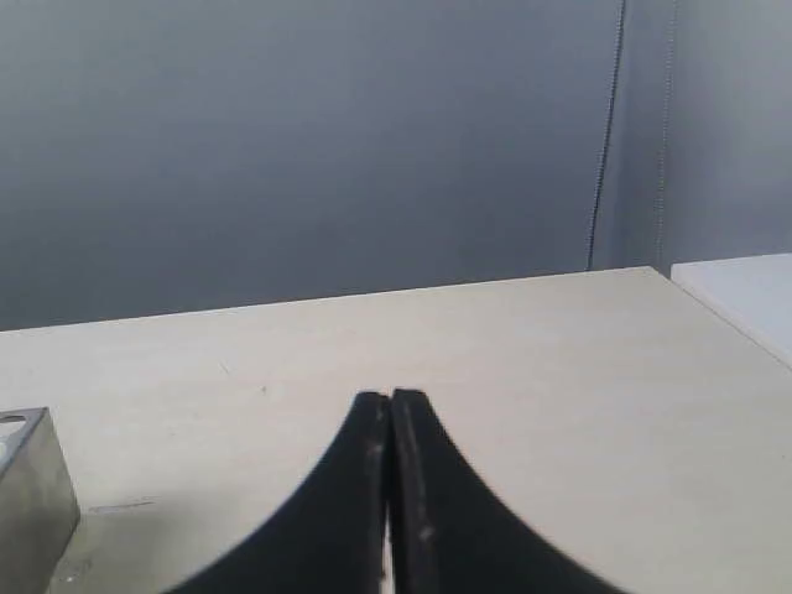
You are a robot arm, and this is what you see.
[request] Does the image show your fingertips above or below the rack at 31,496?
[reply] above
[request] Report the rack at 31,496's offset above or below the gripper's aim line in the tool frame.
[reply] down by 6.6 in
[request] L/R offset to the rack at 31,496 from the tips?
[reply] left by 7.9 in
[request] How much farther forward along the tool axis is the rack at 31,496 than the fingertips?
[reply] roughly 7.1 in
